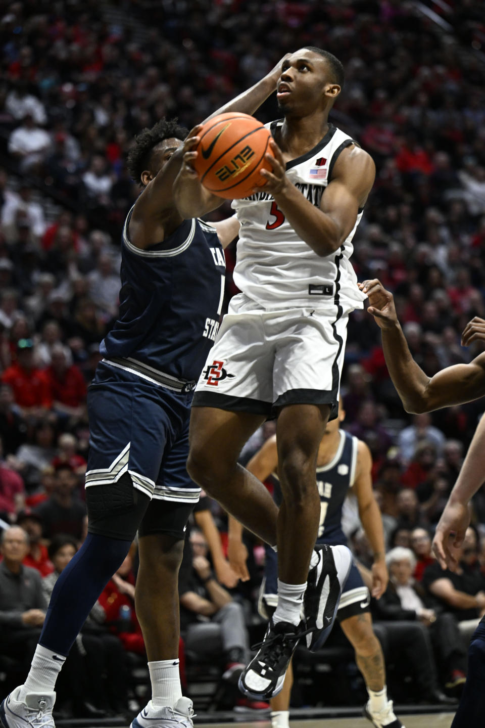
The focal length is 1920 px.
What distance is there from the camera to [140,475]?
27.2 feet

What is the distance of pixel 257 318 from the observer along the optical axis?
319 inches

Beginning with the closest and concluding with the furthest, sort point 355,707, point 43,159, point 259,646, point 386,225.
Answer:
point 259,646, point 355,707, point 43,159, point 386,225

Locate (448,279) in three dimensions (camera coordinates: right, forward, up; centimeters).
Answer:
(354, 3303, 145)

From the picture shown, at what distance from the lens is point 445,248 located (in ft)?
111

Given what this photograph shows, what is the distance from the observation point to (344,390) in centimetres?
2664

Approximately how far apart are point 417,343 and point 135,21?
12.6 m

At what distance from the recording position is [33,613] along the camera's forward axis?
47.4ft

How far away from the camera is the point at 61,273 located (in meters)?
25.0

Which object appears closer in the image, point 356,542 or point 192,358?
point 192,358

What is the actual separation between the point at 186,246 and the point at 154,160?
0.56 m

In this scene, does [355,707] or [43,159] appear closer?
[355,707]

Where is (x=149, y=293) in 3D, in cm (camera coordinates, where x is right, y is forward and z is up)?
(-43, 881, 32)

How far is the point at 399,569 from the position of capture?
1831cm

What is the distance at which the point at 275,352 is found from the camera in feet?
26.7

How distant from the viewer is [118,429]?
27.6 ft

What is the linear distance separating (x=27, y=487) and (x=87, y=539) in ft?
38.9

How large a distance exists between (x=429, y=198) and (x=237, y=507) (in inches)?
1099

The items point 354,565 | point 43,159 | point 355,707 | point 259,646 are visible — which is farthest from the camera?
point 43,159

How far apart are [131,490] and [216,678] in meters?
8.65

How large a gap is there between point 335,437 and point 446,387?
527 cm

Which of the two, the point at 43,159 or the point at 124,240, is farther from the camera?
the point at 43,159

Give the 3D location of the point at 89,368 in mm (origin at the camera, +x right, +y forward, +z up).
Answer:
(-1807, 22672, -51)
